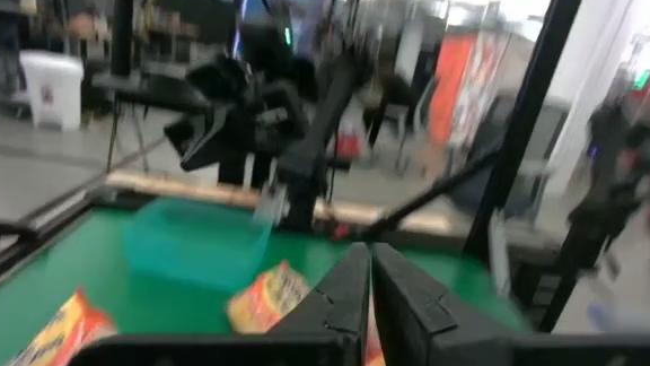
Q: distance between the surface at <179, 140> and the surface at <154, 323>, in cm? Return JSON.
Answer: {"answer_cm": 21.8}
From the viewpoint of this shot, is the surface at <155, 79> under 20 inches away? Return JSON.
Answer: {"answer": false}
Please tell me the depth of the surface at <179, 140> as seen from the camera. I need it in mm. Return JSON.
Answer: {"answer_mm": 451}
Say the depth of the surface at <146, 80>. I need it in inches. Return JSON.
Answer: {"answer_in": 41.4}
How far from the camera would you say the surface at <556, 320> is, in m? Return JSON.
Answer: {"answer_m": 0.751}
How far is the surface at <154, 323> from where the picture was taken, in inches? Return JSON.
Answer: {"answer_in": 16.8}
